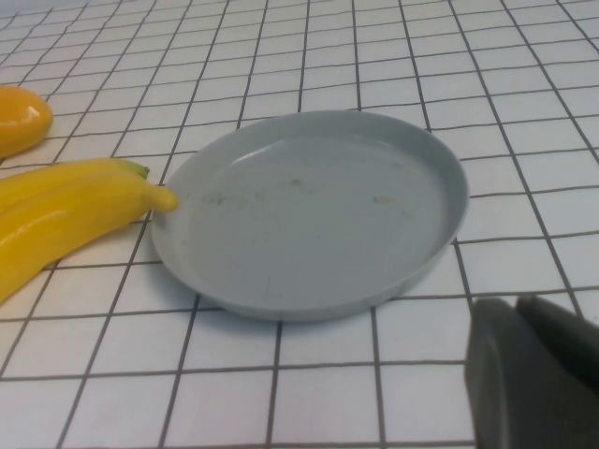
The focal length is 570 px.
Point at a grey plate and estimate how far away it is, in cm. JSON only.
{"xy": [308, 211], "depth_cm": 35.7}
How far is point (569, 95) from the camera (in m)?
0.421
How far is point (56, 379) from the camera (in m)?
0.294
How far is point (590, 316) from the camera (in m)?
0.275
